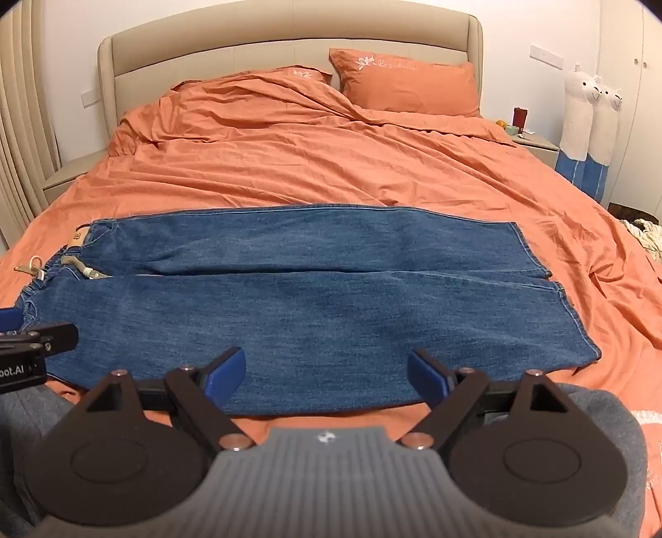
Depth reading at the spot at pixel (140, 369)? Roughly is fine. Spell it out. thirty-one centimetres
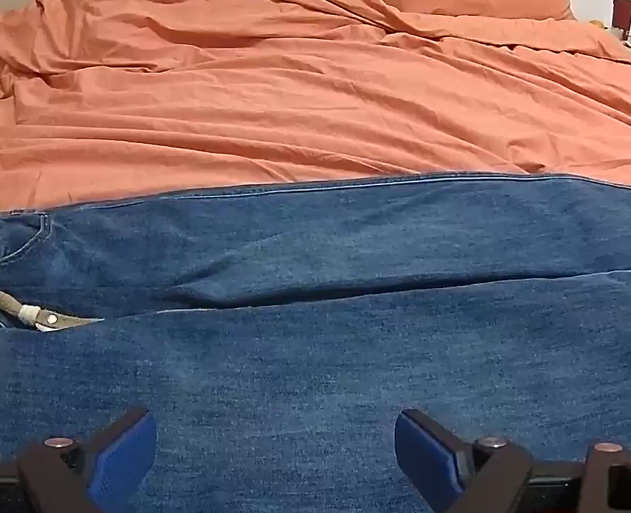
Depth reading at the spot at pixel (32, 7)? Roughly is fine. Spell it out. one hundred centimetres
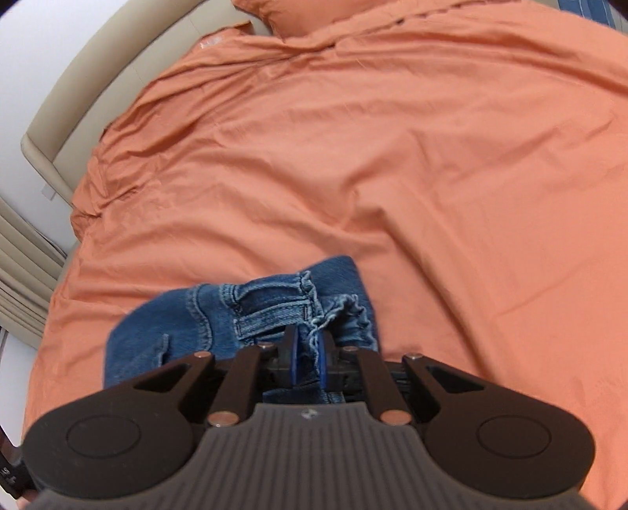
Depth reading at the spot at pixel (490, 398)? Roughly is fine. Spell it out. six centimetres
